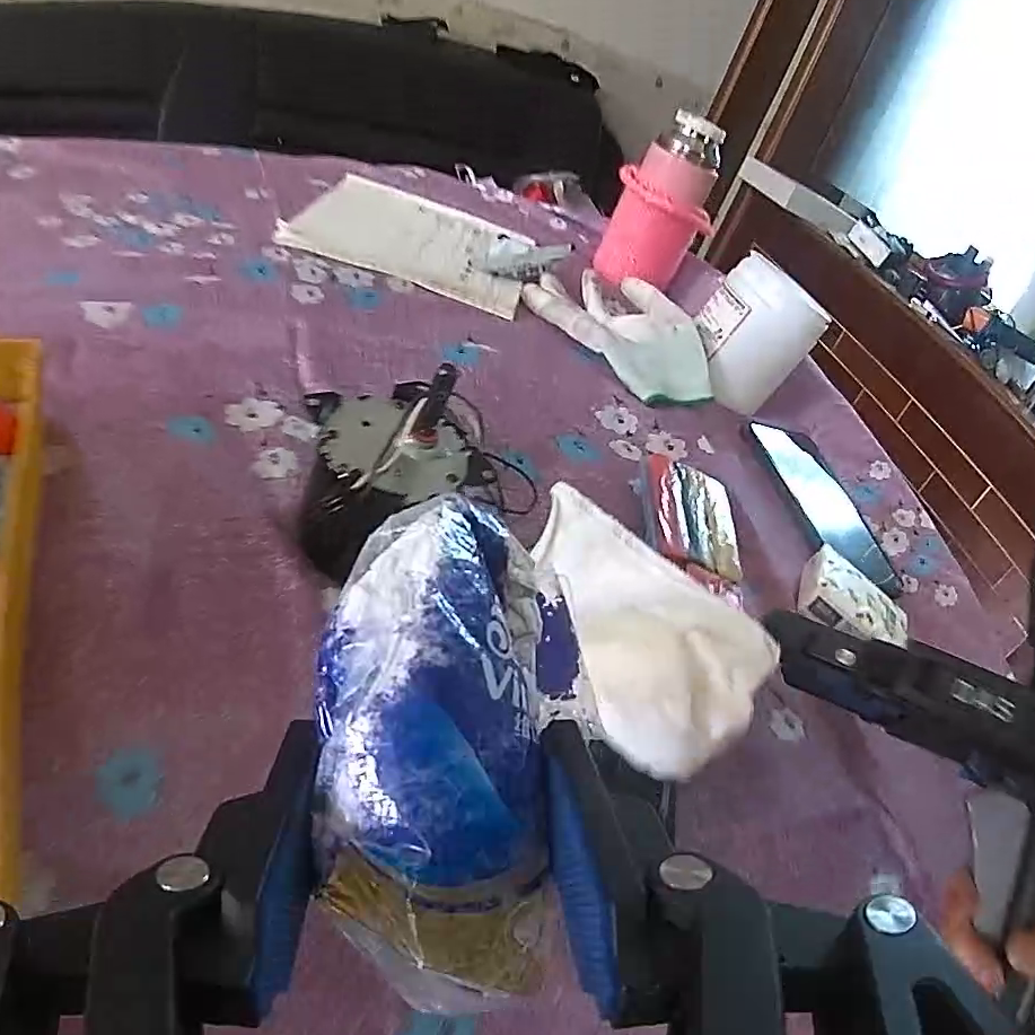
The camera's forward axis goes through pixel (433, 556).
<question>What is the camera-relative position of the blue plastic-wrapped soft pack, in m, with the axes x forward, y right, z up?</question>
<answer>(0.089, -0.001, -0.036)</answer>
